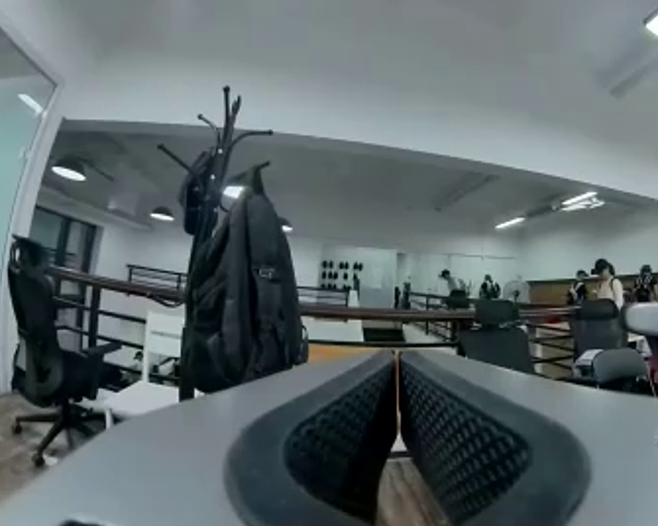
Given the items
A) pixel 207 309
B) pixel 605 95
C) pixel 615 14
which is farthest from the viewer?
pixel 605 95

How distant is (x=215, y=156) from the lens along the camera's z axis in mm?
904

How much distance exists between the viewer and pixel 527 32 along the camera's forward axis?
1819 millimetres

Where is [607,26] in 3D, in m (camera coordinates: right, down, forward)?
(2.487, -2.124, 1.393)

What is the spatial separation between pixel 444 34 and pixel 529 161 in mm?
1366

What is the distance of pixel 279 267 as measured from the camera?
2.648 feet

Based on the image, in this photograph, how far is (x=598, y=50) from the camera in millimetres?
1669

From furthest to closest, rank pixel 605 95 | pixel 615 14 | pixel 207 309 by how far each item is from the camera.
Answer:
1. pixel 605 95
2. pixel 615 14
3. pixel 207 309

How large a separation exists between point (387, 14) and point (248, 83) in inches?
53.56

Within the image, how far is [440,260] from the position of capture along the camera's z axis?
18.275ft

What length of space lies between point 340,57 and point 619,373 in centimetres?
284.9

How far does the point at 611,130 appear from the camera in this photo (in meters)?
1.86

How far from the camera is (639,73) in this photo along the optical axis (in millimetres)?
1536

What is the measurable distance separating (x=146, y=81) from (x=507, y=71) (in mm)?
2971

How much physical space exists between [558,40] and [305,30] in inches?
95.33

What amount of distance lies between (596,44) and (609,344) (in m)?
2.89

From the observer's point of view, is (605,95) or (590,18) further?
(605,95)

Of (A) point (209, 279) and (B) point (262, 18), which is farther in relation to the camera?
(B) point (262, 18)

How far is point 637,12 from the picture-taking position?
3.655 ft

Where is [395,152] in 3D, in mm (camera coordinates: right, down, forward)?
(437, -751, 1876)

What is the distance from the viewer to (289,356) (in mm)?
806

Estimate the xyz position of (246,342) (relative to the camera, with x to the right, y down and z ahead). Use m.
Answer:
(-0.188, 0.181, 0.691)
